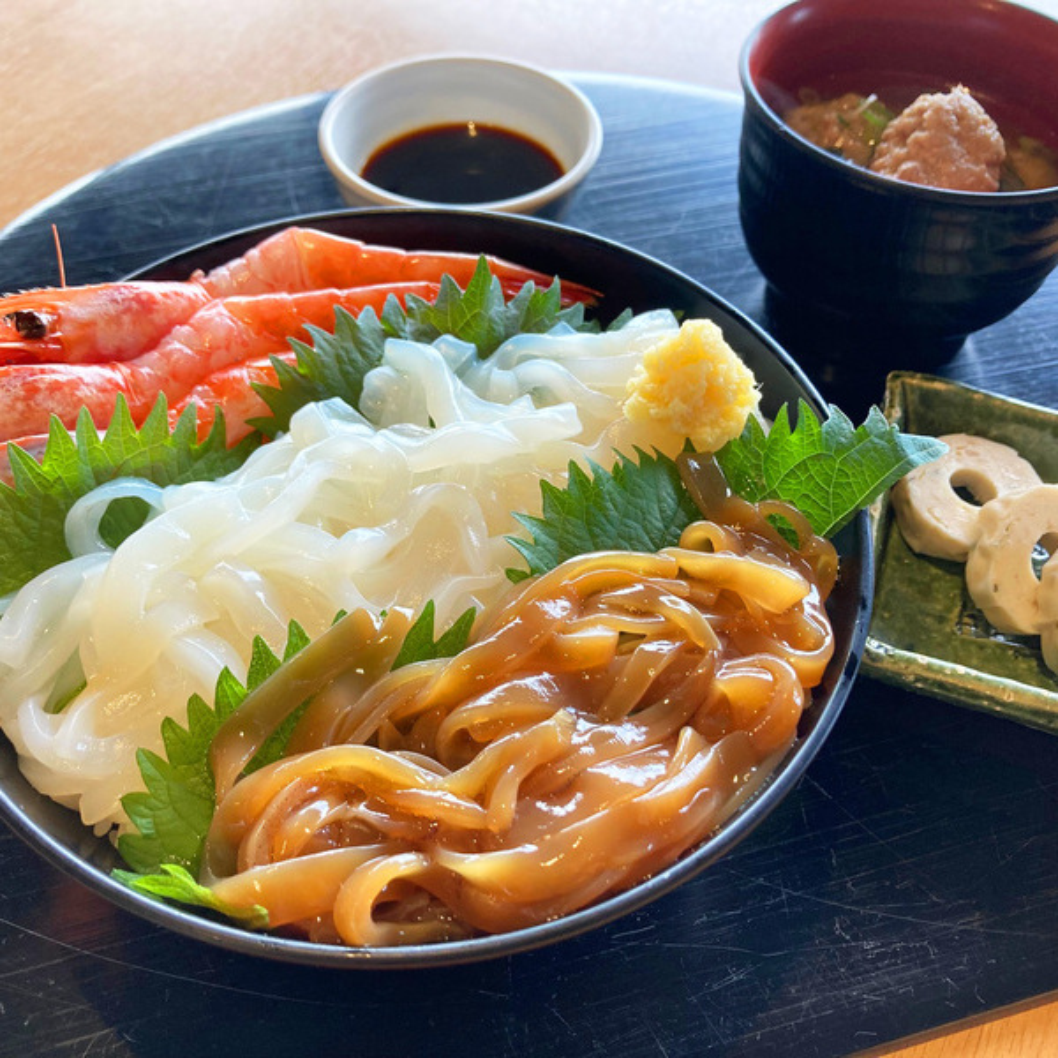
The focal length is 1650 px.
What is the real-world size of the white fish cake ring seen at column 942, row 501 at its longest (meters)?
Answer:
0.031m
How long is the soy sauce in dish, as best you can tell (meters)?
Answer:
0.052m
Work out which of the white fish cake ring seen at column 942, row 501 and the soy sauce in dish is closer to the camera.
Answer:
The white fish cake ring
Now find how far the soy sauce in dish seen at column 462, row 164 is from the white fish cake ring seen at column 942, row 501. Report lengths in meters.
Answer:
0.160m
